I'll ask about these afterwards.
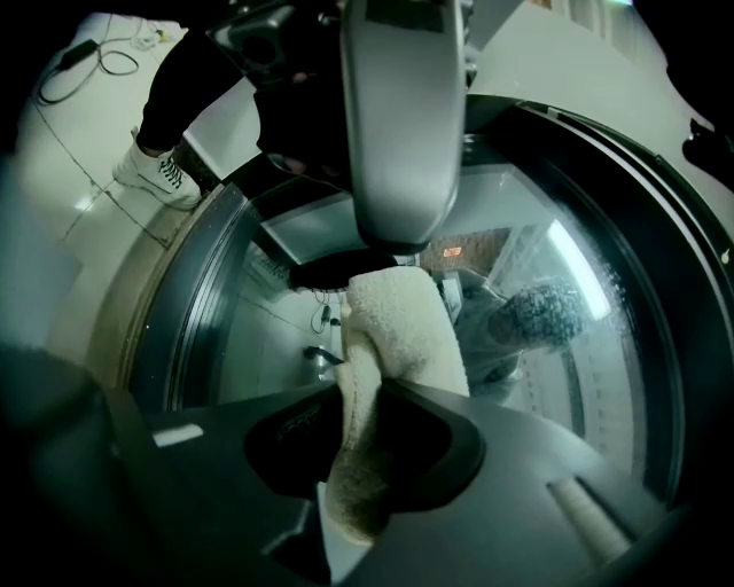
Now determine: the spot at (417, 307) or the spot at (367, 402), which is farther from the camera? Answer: The spot at (417, 307)
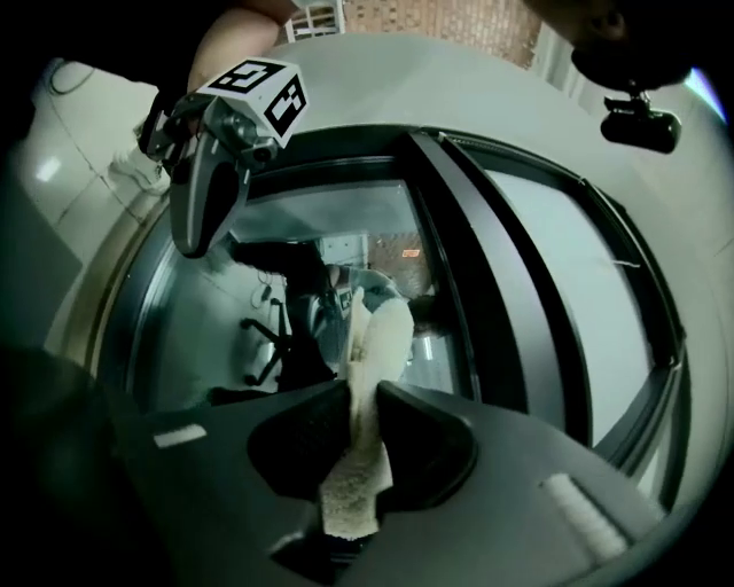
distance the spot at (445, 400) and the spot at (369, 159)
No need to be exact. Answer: About 0.59 meters
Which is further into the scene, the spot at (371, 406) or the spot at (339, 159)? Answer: The spot at (339, 159)
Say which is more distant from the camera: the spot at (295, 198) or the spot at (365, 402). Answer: The spot at (295, 198)
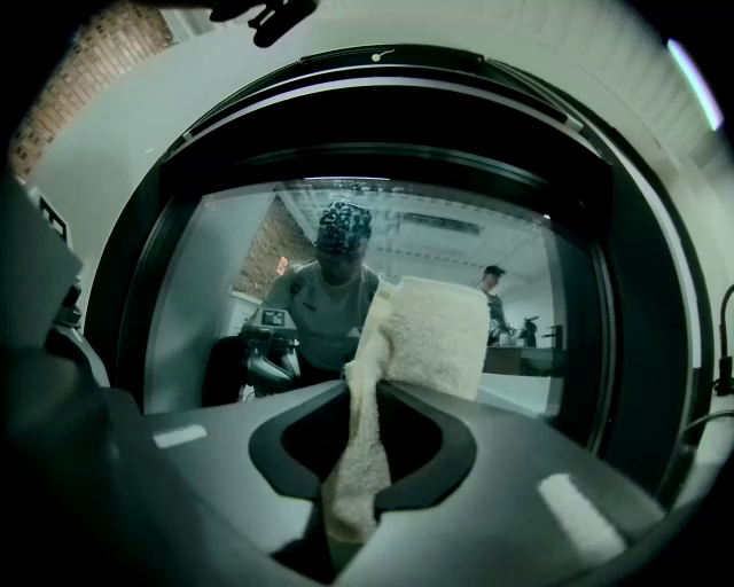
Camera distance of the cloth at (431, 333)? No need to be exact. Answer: About 0.10 meters
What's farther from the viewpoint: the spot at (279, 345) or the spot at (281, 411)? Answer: The spot at (279, 345)
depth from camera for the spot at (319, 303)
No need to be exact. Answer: About 0.60 meters
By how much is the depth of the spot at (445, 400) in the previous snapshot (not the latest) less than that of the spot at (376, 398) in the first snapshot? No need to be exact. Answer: 0.03 meters
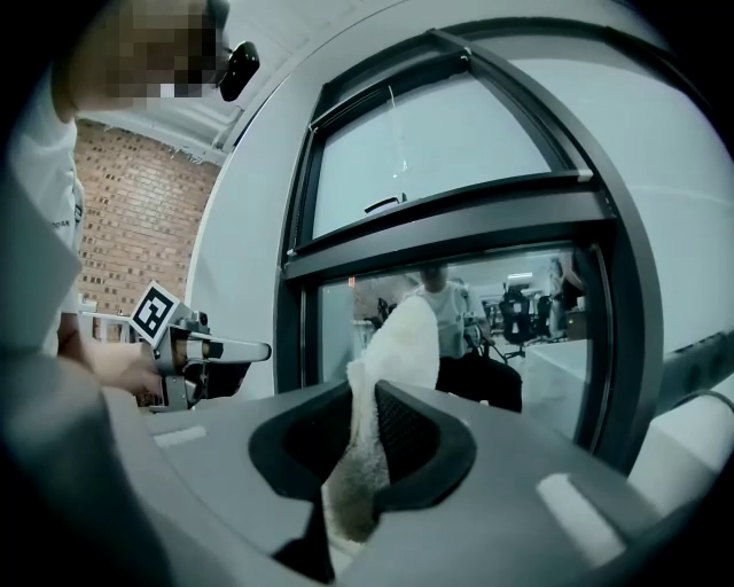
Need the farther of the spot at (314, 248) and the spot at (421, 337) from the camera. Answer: The spot at (314, 248)
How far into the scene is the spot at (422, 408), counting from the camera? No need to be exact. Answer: About 0.07 meters
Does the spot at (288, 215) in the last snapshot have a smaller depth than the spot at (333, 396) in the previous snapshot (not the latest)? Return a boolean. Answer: False
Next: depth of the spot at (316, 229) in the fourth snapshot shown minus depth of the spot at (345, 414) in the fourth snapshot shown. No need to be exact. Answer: About 0.61 meters
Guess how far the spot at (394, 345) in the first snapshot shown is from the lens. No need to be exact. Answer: About 0.11 meters
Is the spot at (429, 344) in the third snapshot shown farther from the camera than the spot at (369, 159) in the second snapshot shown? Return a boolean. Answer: False
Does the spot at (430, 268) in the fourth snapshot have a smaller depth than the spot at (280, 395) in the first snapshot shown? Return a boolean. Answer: False
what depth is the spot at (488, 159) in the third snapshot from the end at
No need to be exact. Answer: About 0.42 meters
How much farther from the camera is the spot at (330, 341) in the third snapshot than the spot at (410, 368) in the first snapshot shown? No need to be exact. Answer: 0.50 meters
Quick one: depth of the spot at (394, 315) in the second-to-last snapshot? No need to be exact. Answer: About 0.11 meters
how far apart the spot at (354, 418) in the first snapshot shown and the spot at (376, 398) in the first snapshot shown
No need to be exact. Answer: About 0.02 meters
